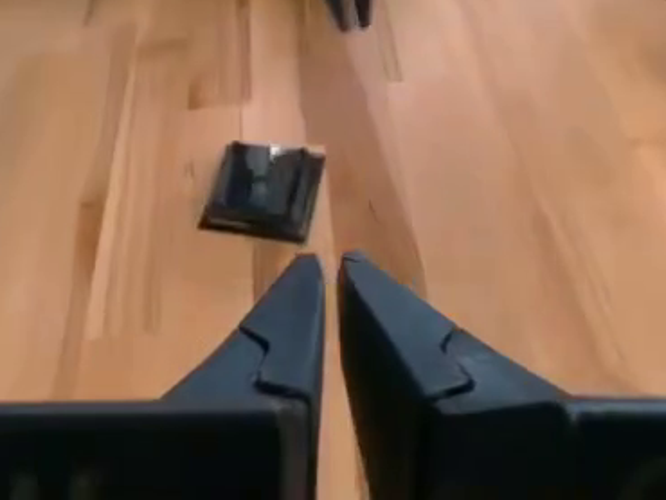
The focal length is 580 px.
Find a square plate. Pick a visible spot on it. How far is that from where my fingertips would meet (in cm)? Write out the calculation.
Where the fingertips would meet: pixel (335, 277), depth ≈ 10.9 cm
Square plate: pixel (265, 189), depth ≈ 33.9 cm
Forward = object depth − fingertip depth = 33.9 − 10.9 = 23.0 cm
Right of the fingertips ≈ -1.8 cm
Down from the fingertips ≈ -1.2 cm
Distance = √(forward² + right² + down²) = √(23.0² + (-1.8)² + (-1.2)²) = 23.1 cm
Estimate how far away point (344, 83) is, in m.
0.390
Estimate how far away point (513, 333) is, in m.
0.279
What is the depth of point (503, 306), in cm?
28.7
